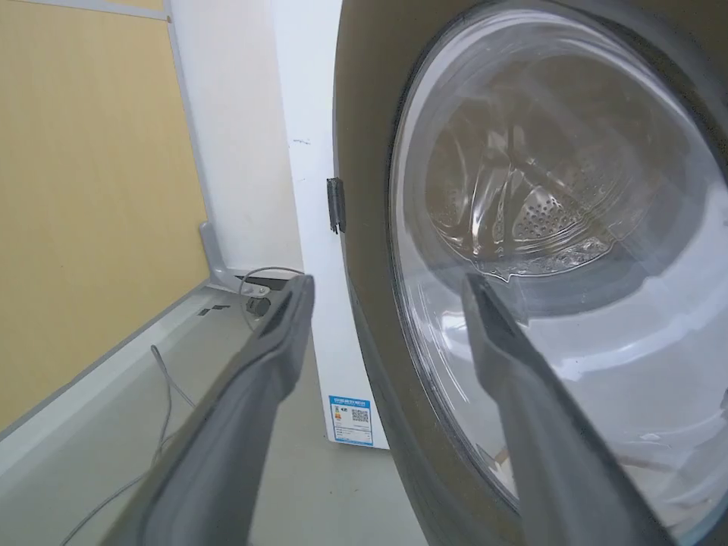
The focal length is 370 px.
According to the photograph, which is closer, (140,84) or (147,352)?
(140,84)

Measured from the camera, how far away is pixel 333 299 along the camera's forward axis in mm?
513

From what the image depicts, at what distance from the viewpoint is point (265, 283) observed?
1193 mm

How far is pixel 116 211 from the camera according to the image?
84.0 cm

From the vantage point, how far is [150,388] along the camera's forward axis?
872mm

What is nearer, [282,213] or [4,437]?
[4,437]

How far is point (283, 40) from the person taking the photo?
1.242 feet

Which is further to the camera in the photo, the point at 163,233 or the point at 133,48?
the point at 163,233

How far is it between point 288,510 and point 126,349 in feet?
1.928

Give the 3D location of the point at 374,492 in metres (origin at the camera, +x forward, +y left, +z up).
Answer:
(0.598, -0.016, -0.354)

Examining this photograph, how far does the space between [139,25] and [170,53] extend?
3.61 inches

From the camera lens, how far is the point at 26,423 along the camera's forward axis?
2.375 feet

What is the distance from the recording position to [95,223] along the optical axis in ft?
2.615

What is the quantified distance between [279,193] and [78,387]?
0.637 meters

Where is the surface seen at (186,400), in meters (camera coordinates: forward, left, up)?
(0.825, 0.380, -0.275)

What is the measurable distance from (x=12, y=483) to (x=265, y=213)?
0.770 meters

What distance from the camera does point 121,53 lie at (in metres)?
0.791

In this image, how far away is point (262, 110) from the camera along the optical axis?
94.4cm

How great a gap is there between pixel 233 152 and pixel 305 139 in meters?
0.687

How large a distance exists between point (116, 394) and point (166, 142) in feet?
1.982

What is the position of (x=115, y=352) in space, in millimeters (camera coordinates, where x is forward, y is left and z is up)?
(884, 570, -182)

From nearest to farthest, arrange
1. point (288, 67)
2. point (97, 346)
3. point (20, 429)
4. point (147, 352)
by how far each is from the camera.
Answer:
point (288, 67), point (20, 429), point (97, 346), point (147, 352)

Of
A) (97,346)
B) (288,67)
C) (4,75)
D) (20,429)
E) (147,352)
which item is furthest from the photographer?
(147,352)
